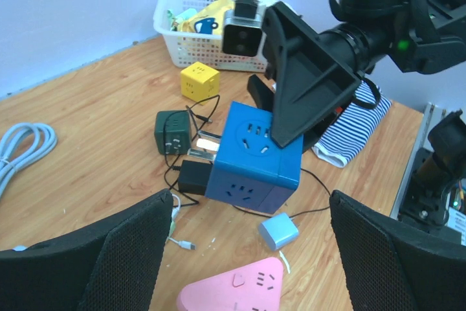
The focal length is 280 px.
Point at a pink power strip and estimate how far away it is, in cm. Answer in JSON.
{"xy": [244, 289], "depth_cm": 32.8}
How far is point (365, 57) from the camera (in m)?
0.270
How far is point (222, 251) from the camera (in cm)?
39.5
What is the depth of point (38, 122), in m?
0.502
